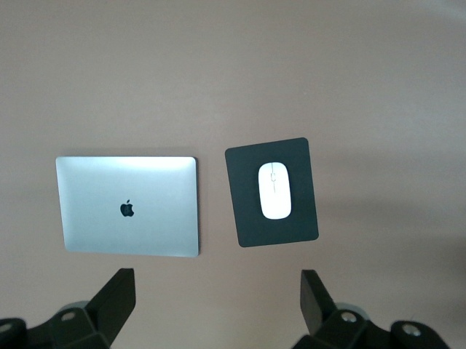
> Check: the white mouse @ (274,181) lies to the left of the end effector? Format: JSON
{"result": false}
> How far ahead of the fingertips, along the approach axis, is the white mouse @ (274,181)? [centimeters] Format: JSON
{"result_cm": 37.8}
